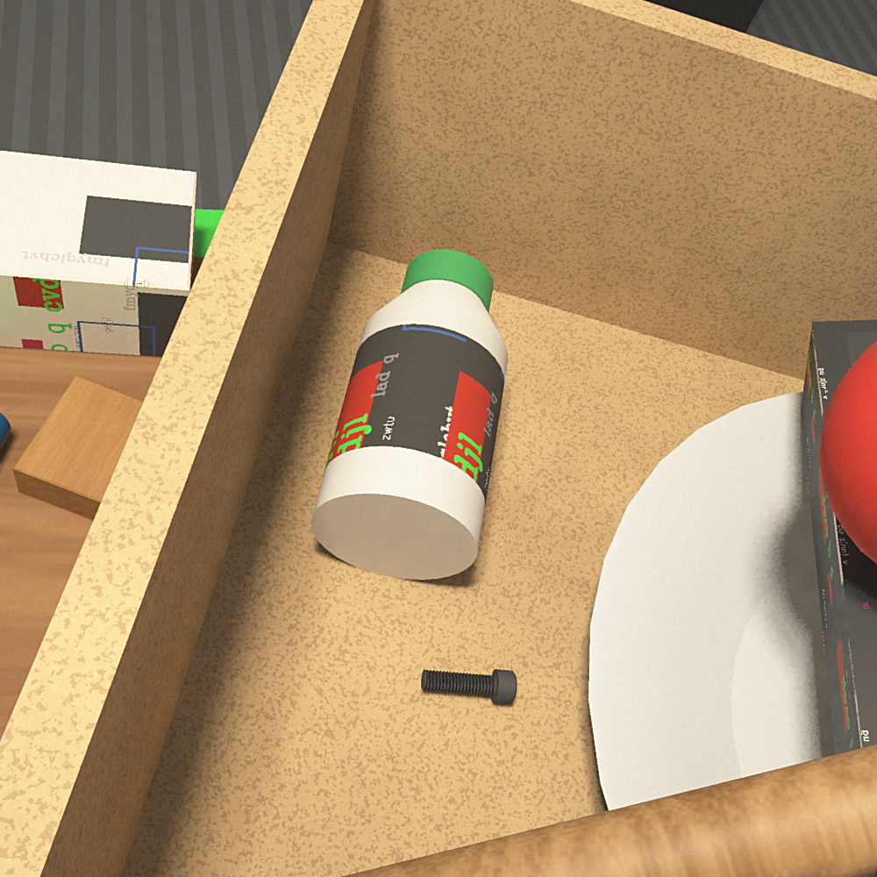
From where the picture was taken, the block seen at (78, 447) is about 11 inches away.
The range from the camera to the bolt seen at (474, 684) is 11 inches.
In the comparison between the bottle seen at (417, 427) and the spot at pixel (47, 345), the closer to the camera is the bottle seen at (417, 427).
Between the bottle seen at (417, 427) and the spot at pixel (185, 235), the distance is 4 inches.
The distance between the lens and the spot at pixel (13, 373) is 12 inches.
In camera coordinates, the spot at pixel (185, 235) has a depth of 12 inches.
